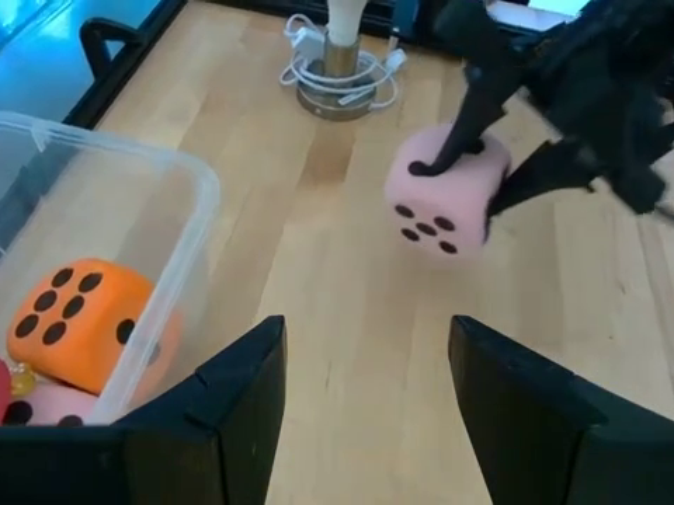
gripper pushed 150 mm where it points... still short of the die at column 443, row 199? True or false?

true

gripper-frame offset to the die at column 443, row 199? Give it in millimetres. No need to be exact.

right: 83 mm / down: 23 mm / forward: 248 mm

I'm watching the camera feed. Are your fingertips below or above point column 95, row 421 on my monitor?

above

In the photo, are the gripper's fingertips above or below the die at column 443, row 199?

below

